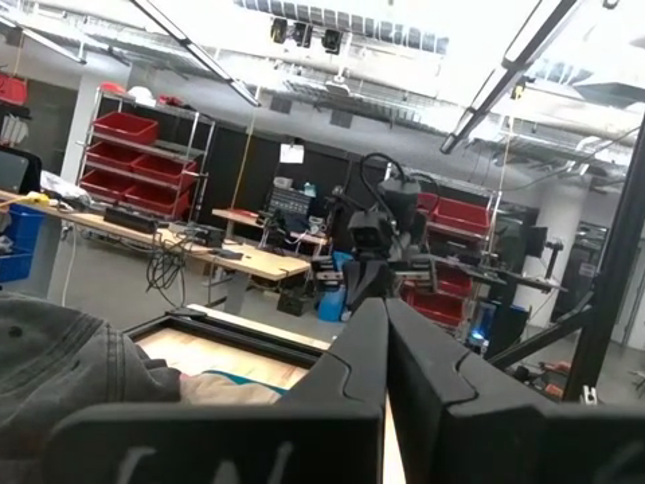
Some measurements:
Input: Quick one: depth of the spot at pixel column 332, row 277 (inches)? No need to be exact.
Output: Approximately 26 in.
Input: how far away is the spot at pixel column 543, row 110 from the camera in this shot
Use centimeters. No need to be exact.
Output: About 411 cm.
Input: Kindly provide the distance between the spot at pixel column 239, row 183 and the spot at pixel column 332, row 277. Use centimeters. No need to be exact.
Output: About 489 cm.
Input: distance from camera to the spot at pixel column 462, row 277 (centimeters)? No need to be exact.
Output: 444 cm.
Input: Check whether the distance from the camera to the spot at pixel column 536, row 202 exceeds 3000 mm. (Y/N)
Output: Y.
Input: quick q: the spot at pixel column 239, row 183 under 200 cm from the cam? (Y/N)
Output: N.
